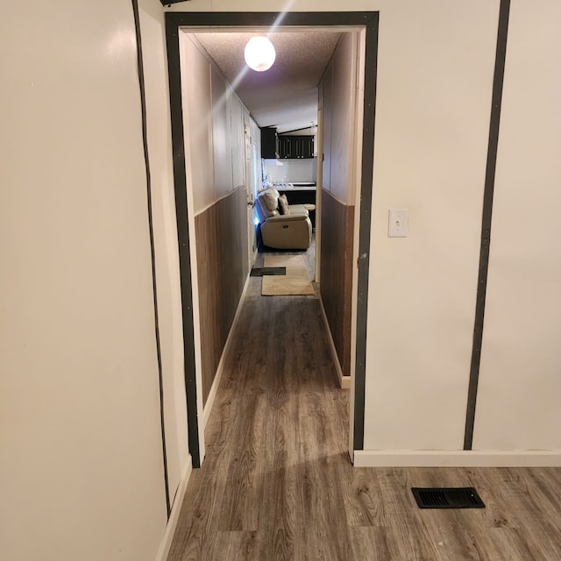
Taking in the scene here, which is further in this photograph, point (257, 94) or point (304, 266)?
point (304, 266)

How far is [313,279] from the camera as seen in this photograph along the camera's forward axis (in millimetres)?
5922

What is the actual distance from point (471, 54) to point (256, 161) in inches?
260

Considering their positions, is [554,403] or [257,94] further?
[257,94]

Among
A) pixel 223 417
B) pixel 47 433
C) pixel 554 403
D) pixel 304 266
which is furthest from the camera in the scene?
pixel 304 266

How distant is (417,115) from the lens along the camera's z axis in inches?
78.8

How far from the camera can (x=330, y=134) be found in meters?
4.10

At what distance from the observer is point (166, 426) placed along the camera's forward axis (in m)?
1.89

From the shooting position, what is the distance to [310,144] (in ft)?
37.9

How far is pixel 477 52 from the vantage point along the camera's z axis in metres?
1.95

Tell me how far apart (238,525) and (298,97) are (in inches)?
185

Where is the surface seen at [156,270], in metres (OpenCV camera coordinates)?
(-0.45, -0.04, 1.76)

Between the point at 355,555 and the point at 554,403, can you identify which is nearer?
the point at 355,555

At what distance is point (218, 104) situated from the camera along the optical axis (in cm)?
355

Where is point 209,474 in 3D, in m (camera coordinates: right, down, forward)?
(-0.34, 0.93, 2.32)

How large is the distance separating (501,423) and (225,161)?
2.78m

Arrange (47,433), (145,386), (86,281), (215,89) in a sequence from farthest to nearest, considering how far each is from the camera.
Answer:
(215,89) → (145,386) → (86,281) → (47,433)

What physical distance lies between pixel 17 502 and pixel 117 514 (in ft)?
1.81

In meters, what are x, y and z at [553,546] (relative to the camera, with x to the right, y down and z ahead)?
(1.05, 1.03, 1.88)

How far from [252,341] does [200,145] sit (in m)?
1.79

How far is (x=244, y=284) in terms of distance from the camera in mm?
5480

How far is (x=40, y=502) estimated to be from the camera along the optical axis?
0.91 meters

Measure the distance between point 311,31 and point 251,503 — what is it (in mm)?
2002
